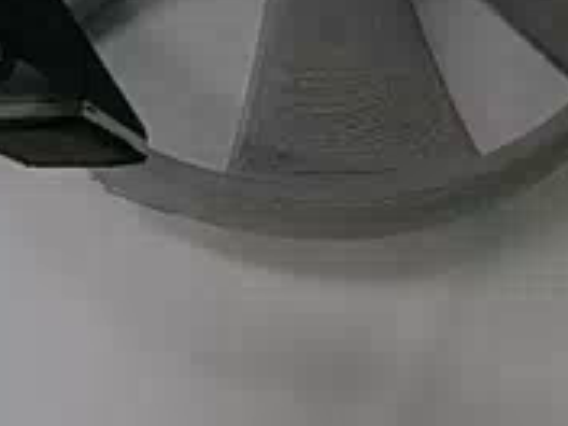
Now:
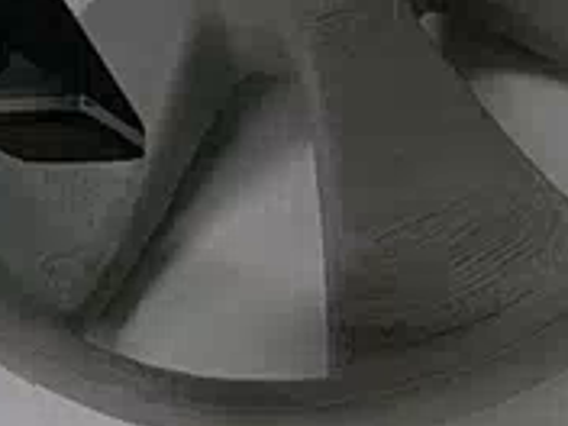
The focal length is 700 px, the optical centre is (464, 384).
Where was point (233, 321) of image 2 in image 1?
[160, 99]
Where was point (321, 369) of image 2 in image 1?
[221, 164]
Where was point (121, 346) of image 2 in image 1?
hidden
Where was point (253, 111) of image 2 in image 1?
out of view
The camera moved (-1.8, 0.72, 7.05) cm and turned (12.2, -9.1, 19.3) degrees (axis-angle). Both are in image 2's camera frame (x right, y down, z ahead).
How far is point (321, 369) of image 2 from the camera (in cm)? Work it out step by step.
In image 1: (221, 164)
Lens distortion: small
Corrected for the turn = (221, 164) rotated by (-12.2, 9.1, -19.3) degrees = (314, 390)
Parallax in y = 390 − 369 = 21 px
Pixels from centre = 390 − 384 = 6 px
Depth = (focal length × move down − pixels from centre × move ahead) ÷ parallax = (700 × 0.72 − 6 × 7.05) ÷ 21 = (504 − 42.3) ÷ 21 = 461.7 ÷ 21 = 22.0 cm
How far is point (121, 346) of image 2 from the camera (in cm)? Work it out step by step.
In image 1: hidden, so can't triangulate
Depth by eye ≈ 22.1 cm
